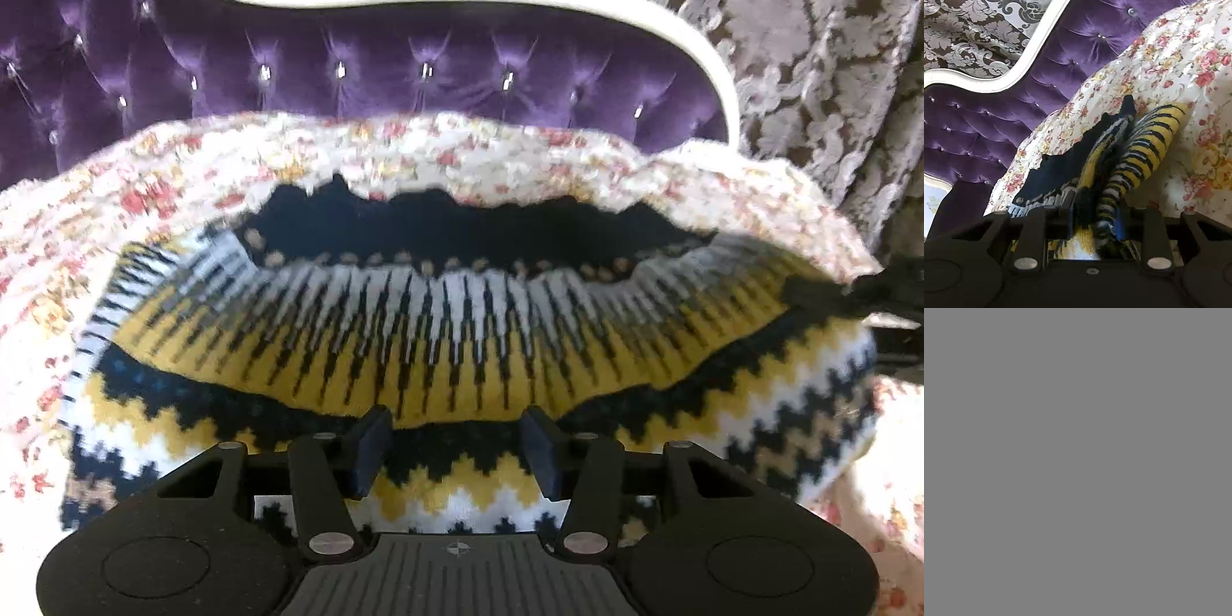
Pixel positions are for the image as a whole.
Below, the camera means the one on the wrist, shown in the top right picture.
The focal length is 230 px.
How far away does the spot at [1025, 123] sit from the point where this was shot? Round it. ~67 centimeters.
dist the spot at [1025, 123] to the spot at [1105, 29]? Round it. ~38 centimeters.
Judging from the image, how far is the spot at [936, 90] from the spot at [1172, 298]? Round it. ~84 centimeters.
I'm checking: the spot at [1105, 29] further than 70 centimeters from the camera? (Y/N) N.
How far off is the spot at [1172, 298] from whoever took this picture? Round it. ~4 centimeters.
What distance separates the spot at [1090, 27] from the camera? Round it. ~40 centimeters.
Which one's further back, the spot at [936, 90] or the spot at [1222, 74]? The spot at [936, 90].
